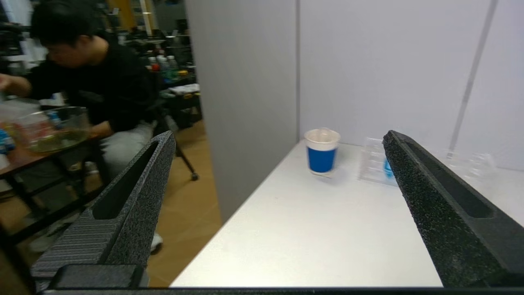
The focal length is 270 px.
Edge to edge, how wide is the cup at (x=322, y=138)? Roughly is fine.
My estimate is 7 cm.

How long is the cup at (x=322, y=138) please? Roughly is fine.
11 cm or so.

